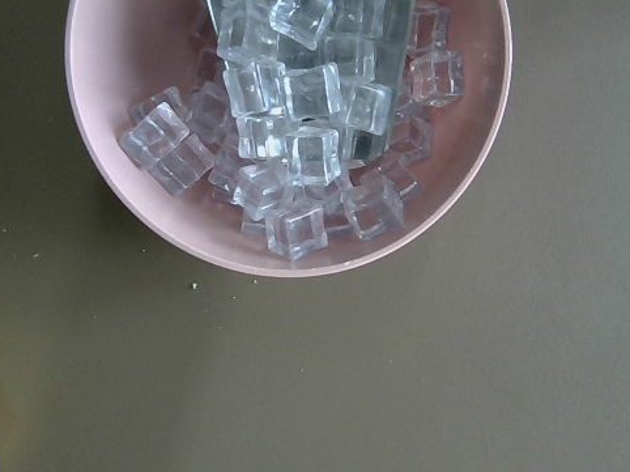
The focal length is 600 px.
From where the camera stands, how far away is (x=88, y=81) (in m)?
0.272

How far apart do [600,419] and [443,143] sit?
19.8 cm

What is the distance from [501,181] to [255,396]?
197mm

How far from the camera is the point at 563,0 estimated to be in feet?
1.151

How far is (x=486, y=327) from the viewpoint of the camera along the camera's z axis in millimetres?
364

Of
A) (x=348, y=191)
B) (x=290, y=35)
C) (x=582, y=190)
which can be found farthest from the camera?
(x=582, y=190)

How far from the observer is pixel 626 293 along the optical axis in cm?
36.1

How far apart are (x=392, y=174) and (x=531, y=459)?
202mm

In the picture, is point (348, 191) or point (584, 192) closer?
point (348, 191)

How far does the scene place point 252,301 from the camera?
36.7cm

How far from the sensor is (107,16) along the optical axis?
0.280m

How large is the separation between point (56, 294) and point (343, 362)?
7.00 inches

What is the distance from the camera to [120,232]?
0.366 metres

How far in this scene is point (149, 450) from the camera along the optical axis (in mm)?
373

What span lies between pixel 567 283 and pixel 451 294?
70mm

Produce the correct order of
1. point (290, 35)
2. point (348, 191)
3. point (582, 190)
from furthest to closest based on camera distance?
point (582, 190) > point (348, 191) > point (290, 35)

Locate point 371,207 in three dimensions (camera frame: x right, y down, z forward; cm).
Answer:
(2.7, -1.4, 29.0)

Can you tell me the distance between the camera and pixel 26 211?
366 millimetres

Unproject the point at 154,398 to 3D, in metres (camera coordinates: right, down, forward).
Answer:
(-0.097, 0.098, 0.371)

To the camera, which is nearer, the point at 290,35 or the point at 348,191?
the point at 290,35

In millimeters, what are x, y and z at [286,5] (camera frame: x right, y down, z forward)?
(-13, -102, 266)

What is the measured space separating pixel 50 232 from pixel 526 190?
0.940ft
